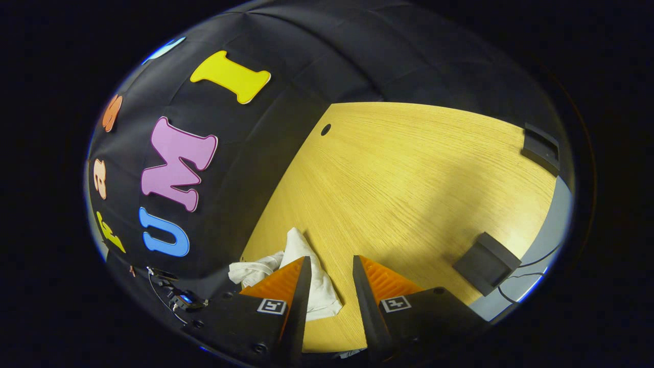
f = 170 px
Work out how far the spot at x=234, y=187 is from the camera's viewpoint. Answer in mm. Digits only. 608
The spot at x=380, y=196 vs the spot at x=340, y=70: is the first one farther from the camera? Nope
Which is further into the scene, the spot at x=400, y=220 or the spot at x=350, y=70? spot at x=350, y=70
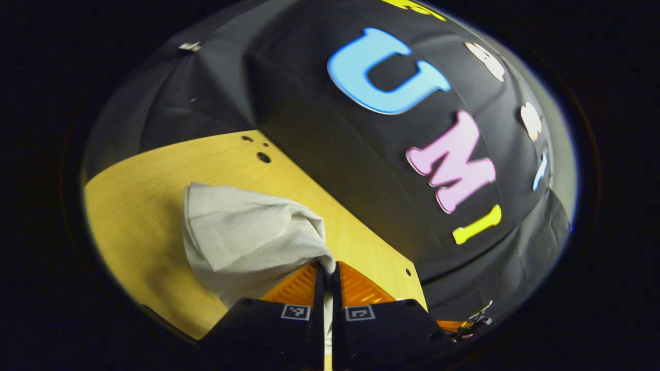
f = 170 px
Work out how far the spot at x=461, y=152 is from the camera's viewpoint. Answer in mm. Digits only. 365
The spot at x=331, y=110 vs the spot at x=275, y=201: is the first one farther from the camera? Yep
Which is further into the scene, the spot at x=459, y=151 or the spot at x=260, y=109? spot at x=260, y=109
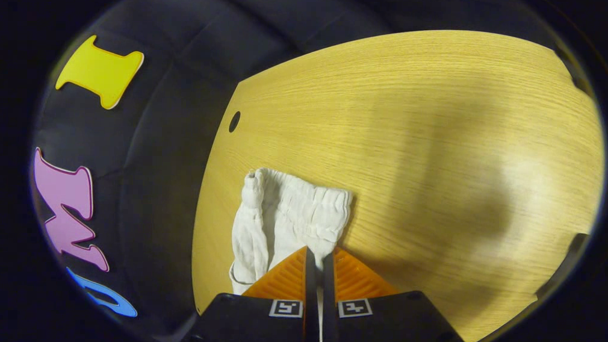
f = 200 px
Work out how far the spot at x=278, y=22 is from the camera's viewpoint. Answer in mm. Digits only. 402
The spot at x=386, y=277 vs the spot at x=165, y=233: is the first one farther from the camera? Nope
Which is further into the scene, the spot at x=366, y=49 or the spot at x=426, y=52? spot at x=366, y=49
